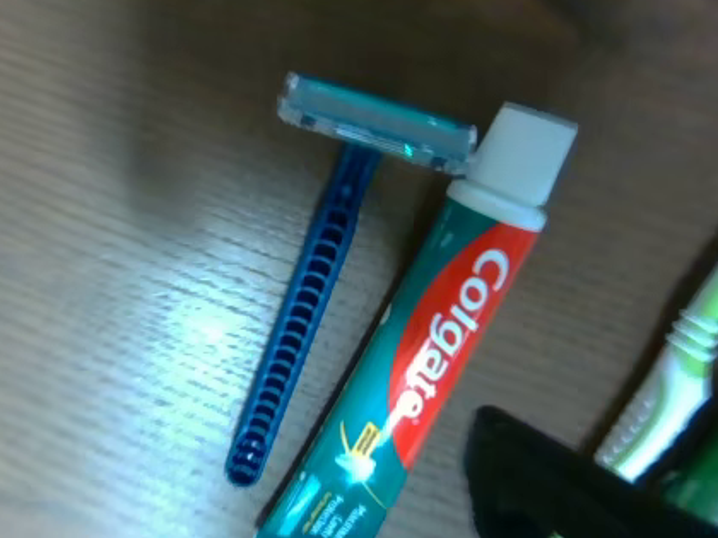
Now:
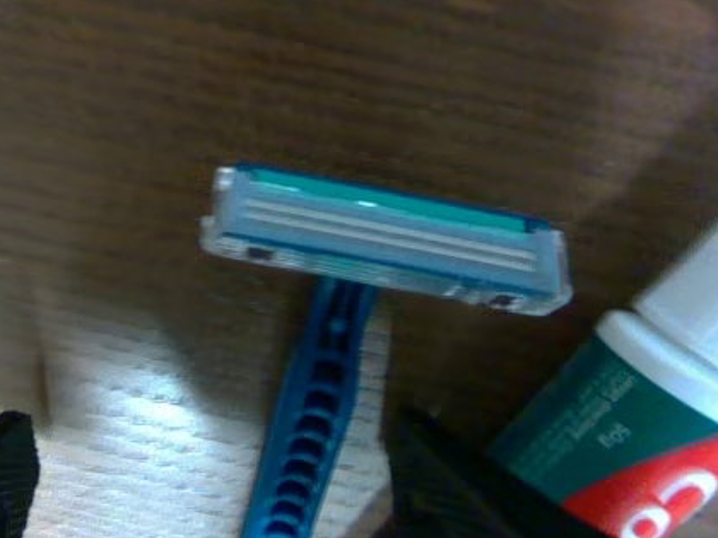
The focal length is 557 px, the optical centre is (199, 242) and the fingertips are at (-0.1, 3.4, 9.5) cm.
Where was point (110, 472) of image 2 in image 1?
[209, 266]
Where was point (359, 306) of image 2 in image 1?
[362, 177]
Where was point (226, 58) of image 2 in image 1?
[301, 28]
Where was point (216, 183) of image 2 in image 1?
[287, 81]
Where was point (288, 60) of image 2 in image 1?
[335, 32]
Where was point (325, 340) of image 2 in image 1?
[338, 199]
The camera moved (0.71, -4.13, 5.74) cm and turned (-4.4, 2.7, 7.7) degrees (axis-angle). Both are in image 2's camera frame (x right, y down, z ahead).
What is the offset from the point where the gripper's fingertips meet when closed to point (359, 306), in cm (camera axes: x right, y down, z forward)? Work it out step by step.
In image 1: (362, 177)
Lens distortion: small
Without the rotation = (362, 177) rotated by (4.4, -2.7, -7.7) degrees = (323, 115)
Shift in y = 115 - 306 = -191 px
Pixels from centre = 115 - 242 = -127 px
Depth = (focal length * move down - pixels from centre * move ahead) / shift = (557 * (-4.13) - (-127) * 5.74) / (-191) = (-2300.41 - (-728.98)) / (-191) = -1571.43 / (-191) = 8.2 cm
Right of the camera = (x - centre x) * depth / focal length = (359 - 199) * 8.2 / 557 = 2.4 cm
Down from the camera = (y - centre y) * depth / focal length = (306 - 242) * 8.2 / 557 = 0.9 cm
From the fingertips = (right, down, depth) - fingertips = (2.4, 0.9, 8.2) - (-0.1, 3.4, 9.5) = (2.5, -2.5, -1.3) cm
Between the fingers? no
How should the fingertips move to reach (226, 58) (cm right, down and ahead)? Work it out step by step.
In image 1: (301, 28)
Lens distortion: small
Without the rotation = (301, 28) rotated by (4.4, -2.7, -7.7) degrees = (244, -31)
Shift in y = -31 - 58 = -89 px
Pixels from centre = -31 - 242 = -273 px
Depth = (focal length * move down - pixels from centre * move ahead) / shift = (557 * (-4.13) - (-273) * 5.74) / (-89) = (-2300.41 - (-1567.02)) / (-89) = -733.39 / (-89) = 8.2 cm
Right of the camera = (x - centre x) * depth / focal length = (226 - 199) * 8.2 / 557 = 0.4 cm
Down from the camera = (y - centre y) * depth / focal length = (58 - 242) * 8.2 / 557 = -2.7 cm
From the fingertips = (right, down, depth) - fingertips = (0.4, -2.7, 8.2) - (-0.1, 3.4, 9.5) = (0.5, -6.1, -1.3) cm
Between the fingers? no
